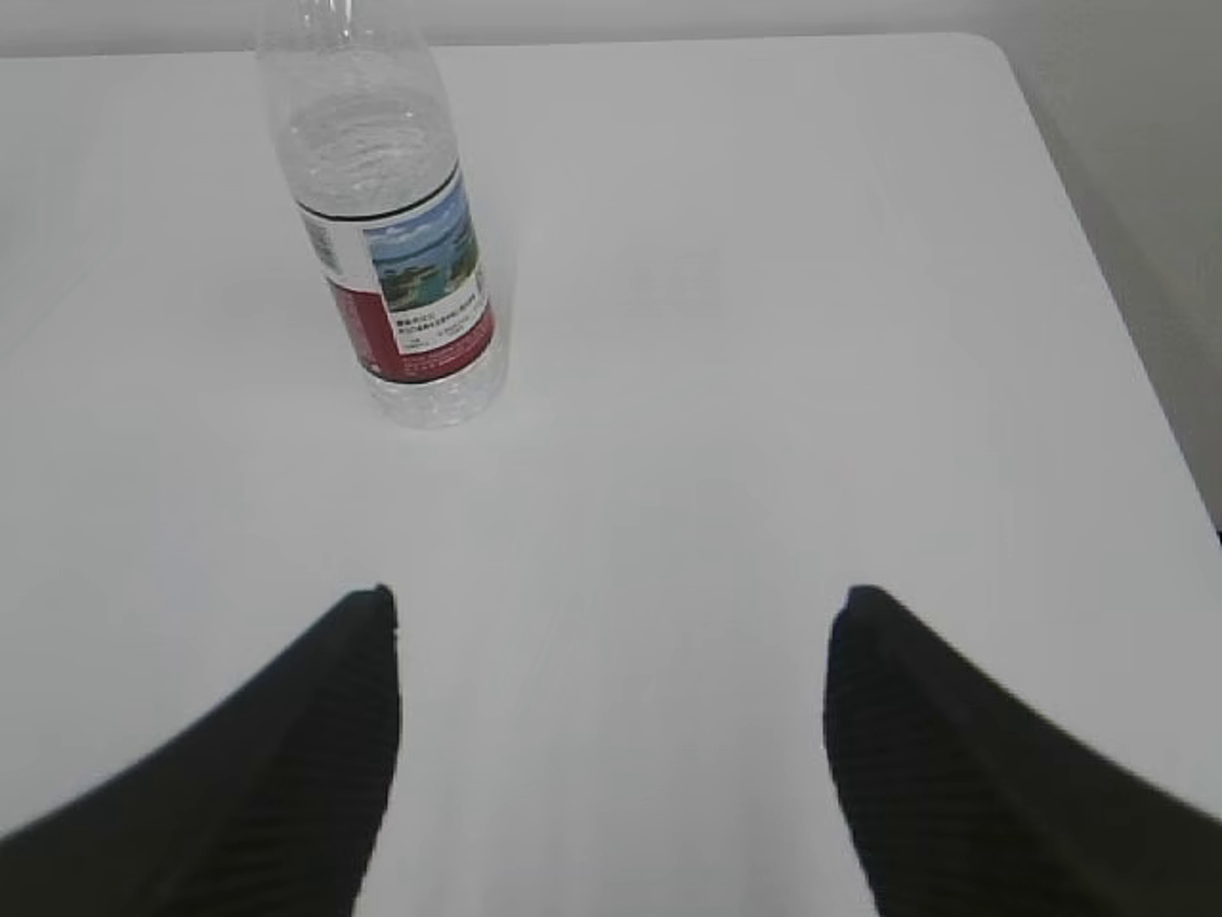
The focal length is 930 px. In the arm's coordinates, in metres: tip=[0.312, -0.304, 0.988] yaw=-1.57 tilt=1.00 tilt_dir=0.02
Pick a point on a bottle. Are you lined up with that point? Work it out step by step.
Bottle: at (358, 115)
Going straight down, the gripper lands at: (615, 873)
Offset right in the image ~ -0.082 m
Offset up in the image ~ 0.216 m
Image right, in the arm's axes = (cos(yaw), sin(yaw)) = (cos(-1.57), sin(-1.57)) = (0.001, -1.000)
Image up, in the arm's axes = (-sin(yaw), cos(yaw)) = (1.000, 0.001)
Move = offset right * image right + offset up * image up = -0.082 * (0.001, -1.000) + 0.216 * (1.000, 0.001) = (0.216, 0.082) m
New position = tip + move = (0.312, -0.304) + (0.216, 0.082) = (0.528, -0.222) m
Distance to move = sqrt(0.216**2 + 0.082**2) = 0.231 m
Lined up (within 0.02 m)? 0.231 >= 0.02, so no
